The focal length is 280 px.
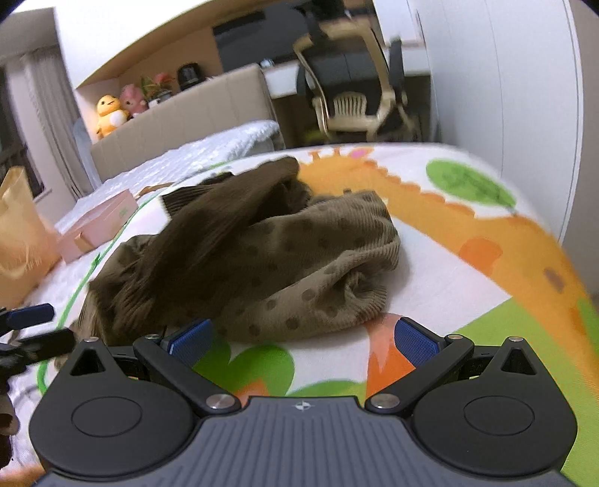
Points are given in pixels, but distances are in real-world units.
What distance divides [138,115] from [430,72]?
1.752 m

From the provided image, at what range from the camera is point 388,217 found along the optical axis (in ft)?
0.824

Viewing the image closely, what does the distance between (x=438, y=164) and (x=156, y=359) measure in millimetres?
445

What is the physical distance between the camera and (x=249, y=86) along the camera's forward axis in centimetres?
126.1

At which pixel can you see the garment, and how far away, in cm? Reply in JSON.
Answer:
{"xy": [261, 259], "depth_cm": 21.8}

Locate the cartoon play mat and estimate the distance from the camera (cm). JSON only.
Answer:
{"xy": [468, 232], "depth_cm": 24.6}

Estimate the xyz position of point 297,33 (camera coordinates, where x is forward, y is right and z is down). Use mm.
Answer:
(1350, -46, -1385)

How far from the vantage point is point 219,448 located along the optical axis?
0.130 ft

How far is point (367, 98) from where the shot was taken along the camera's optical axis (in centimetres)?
109.3

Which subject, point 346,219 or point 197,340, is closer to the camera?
point 197,340

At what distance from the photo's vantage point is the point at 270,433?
0.148 feet

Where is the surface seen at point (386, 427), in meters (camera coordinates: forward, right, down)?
(0.046, 0.016, 0.034)

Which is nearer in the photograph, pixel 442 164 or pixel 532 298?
pixel 532 298

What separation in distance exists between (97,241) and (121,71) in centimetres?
208.1

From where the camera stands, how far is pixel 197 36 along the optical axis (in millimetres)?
1444

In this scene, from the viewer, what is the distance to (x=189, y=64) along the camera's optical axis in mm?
1552

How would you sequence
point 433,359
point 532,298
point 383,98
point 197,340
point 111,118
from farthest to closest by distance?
point 111,118, point 383,98, point 532,298, point 197,340, point 433,359

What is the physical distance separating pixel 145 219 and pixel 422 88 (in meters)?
1.533

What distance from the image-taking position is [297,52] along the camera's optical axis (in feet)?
3.575
